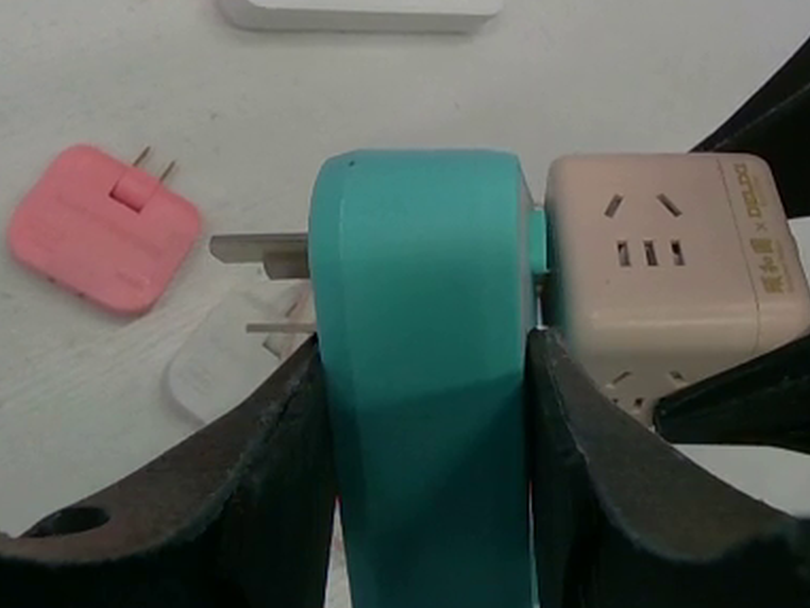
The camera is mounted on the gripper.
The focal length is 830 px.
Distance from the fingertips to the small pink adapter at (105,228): 238 millimetres.
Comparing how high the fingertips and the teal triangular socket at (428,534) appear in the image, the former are higher.
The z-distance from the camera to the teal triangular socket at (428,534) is 129 millimetres.
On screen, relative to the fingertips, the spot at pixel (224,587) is lower.
